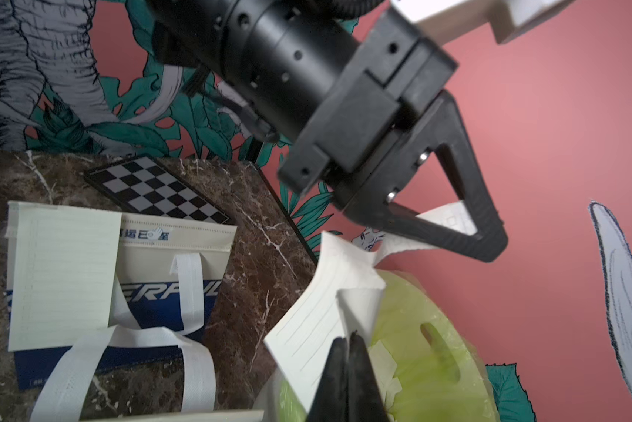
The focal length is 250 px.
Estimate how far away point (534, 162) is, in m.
0.45
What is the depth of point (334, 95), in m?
0.08
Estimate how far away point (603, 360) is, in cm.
40.8
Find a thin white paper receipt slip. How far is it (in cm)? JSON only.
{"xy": [64, 256], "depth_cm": 24.3}
